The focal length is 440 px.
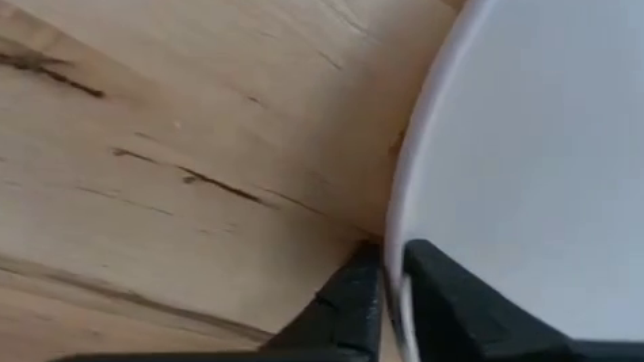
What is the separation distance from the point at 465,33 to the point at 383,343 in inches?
3.17

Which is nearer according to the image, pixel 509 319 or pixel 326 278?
pixel 509 319

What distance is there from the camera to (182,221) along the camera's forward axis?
0.10m

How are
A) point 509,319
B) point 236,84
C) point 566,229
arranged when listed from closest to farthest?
point 509,319, point 236,84, point 566,229

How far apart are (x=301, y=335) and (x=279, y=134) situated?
45mm

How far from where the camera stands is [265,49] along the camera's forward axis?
0.09 meters

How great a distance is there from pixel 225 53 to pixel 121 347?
7.4 centimetres

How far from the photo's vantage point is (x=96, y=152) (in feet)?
0.29

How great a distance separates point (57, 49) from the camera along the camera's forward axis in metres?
0.08

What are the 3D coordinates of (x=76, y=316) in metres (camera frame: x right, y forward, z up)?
(-0.054, 0.101, -0.030)

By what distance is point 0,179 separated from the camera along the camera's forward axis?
0.284ft

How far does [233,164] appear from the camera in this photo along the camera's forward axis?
0.09 metres

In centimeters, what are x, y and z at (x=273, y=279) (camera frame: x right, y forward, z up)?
(-1.2, 10.8, -2.4)

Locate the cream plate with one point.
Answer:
(618,144)

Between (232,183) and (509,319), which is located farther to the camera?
(232,183)

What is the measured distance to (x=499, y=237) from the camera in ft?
0.35

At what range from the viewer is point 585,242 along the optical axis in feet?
0.37
